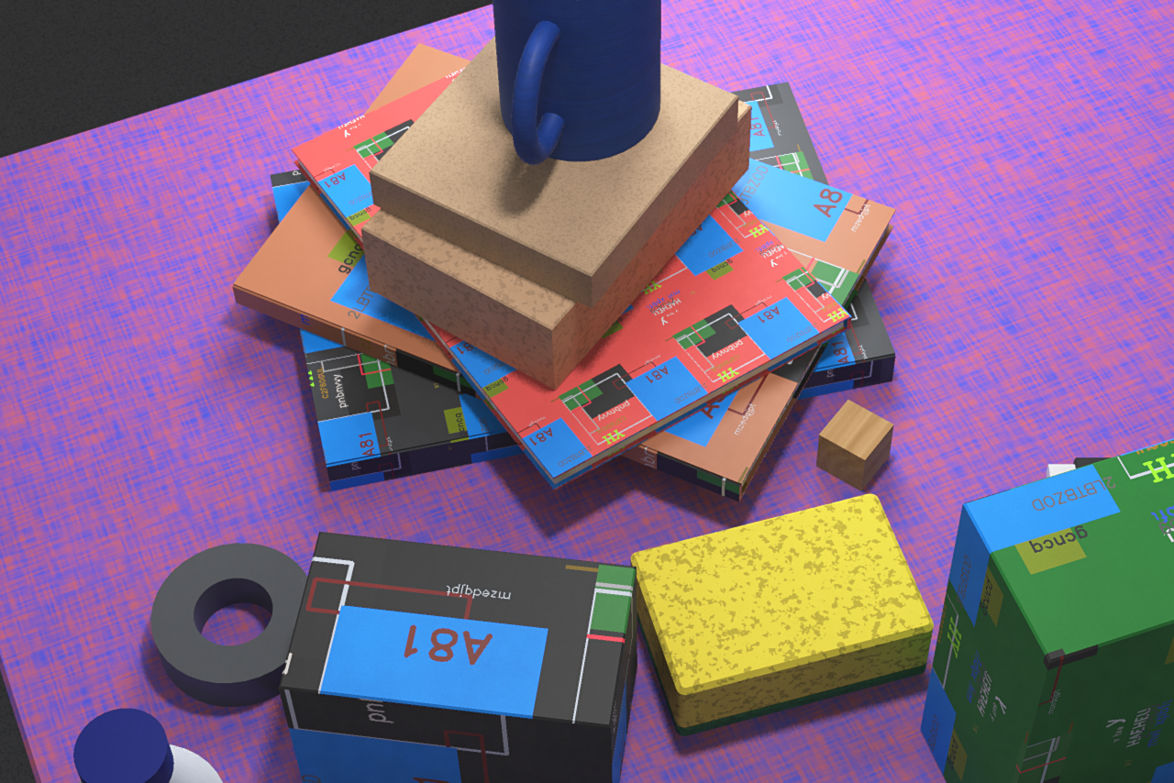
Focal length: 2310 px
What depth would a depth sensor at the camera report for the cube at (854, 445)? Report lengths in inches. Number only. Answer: 38.1
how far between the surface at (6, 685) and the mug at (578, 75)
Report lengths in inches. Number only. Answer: 13.3
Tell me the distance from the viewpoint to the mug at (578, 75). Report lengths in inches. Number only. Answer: 36.2
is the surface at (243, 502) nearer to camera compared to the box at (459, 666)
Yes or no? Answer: No.
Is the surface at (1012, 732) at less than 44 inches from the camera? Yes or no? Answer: Yes.
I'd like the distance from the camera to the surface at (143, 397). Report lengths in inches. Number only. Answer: 40.2
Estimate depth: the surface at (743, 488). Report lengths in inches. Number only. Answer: 37.8
